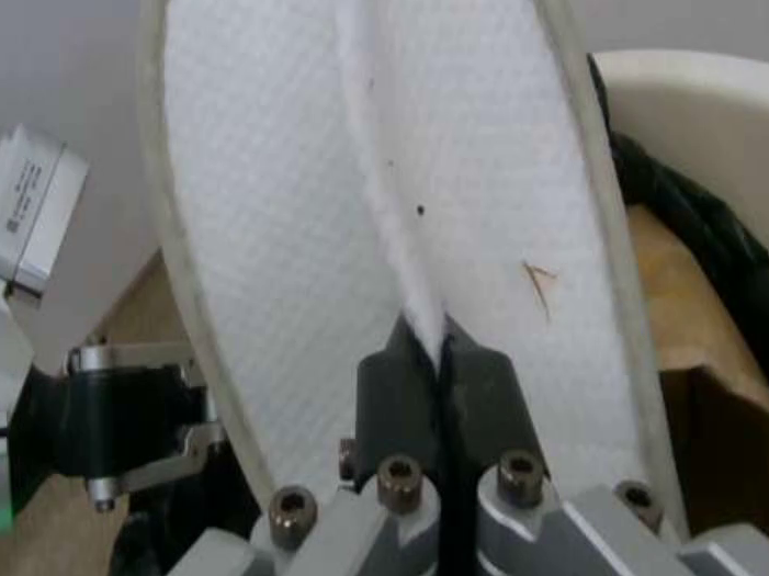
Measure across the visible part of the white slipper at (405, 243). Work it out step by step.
True size ≈ 12.0 cm
Edge pixels: (173, 288), (620, 203)
Apparent size = √((620 - 173)² + (288 - 203)²) = 455 px
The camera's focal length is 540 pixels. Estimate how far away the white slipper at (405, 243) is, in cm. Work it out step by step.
Distance = focal length · true size / apparent size = 540 · 12.0 / 455 = 14.2 cm
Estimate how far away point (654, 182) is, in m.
0.170
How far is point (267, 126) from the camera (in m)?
0.138
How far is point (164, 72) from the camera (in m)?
0.140
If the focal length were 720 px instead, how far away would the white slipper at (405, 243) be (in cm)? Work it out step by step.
Distance = focal length · true size / apparent size = 720 · 12.0 / 455 = 19.0 cm
